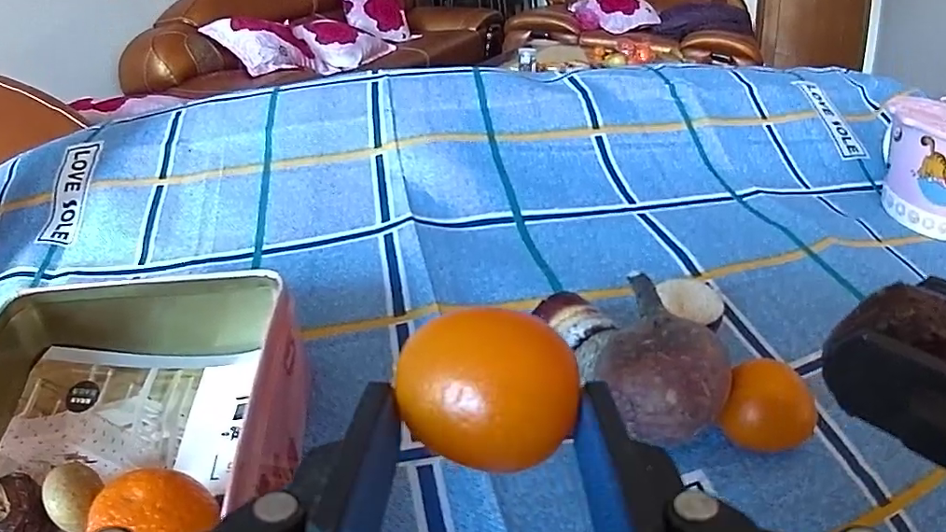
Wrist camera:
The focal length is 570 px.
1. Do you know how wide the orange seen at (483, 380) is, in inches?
1.5in.
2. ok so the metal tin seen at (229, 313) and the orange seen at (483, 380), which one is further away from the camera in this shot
The metal tin.
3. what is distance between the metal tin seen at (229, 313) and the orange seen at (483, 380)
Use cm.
15.7cm.
